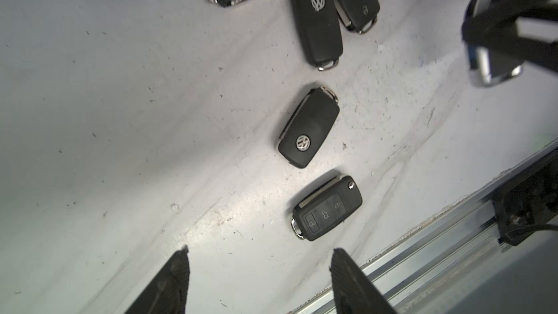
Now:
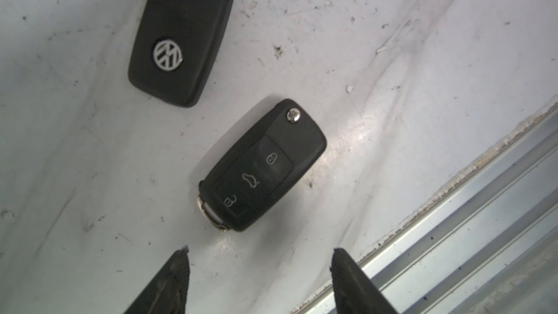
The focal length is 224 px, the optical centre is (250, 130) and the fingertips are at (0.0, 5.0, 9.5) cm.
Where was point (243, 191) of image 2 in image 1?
[319, 219]
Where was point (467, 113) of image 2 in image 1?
[422, 197]
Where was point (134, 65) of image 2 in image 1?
[285, 143]
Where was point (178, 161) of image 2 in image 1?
[281, 194]
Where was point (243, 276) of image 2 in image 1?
[297, 268]
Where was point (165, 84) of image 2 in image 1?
[298, 156]
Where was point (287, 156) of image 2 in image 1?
[344, 205]
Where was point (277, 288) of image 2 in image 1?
[313, 277]
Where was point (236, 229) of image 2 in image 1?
[308, 239]
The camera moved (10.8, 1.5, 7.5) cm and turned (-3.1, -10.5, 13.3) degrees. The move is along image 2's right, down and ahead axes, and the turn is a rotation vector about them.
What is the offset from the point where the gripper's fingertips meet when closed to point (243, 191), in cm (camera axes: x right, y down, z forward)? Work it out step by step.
Same point in image 1: (319, 219)
Lens distortion: small
Without the rotation = (319, 219) rotated by (3.1, 10.5, -13.3) degrees = (384, 188)
Parallax in x = 384 − 243 = 141 px
Pixels from centre = 384 − 250 = 134 px
Depth = (focal length × move right − pixels from centre × move ahead) ÷ parallax = (224 × 10.8 − 134 × 7.5) ÷ 141 = (2419.2 − 1005) ÷ 141 = 1414.2 ÷ 141 = 10.0 cm
Right of the camera = (x − centre x) × depth ÷ focal length = (243 − 250) × 10.0 ÷ 224 = -0.3 cm
Down from the camera = (y − centre y) × depth ÷ focal length = (191 − 130) × 10.0 ÷ 224 = 2.7 cm
From the fingertips = (right, down, depth) − fingertips = (-0.3, 2.7, 10.0) − (0.0, 5.0, 9.5) = (-0.3, -2.3, 0.5) cm
If I closed now, would that point be between the fingertips? no
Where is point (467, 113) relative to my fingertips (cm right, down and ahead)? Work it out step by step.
Same point in image 1: (422, 197)
Lens distortion: small
Without the rotation = (422, 197) rotated by (3.1, 10.5, -13.3) degrees = (508, 142)
Parallax in x = 508 − 467 = 41 px
Pixels from centre = 508 − 250 = 258 px
Depth = (focal length × move right − pixels from centre × move ahead) ÷ parallax = (224 × 10.8 − 258 × 7.5) ÷ 41 = (2419.2 − 1935) ÷ 41 = 484.2 ÷ 41 = 11.8 cm
Right of the camera = (x − centre x) × depth ÷ focal length = (467 − 250) × 11.8 ÷ 224 = 11.4 cm
Down from the camera = (y − centre y) × depth ÷ focal length = (113 − 130) × 11.8 ÷ 224 = -0.9 cm
From the fingertips = (right, down, depth) − fingertips = (11.4, -0.9, 11.8) − (0.0, 5.0, 9.5) = (11.4, -5.9, 2.3) cm
If I closed now, would that point be between the fingertips? no
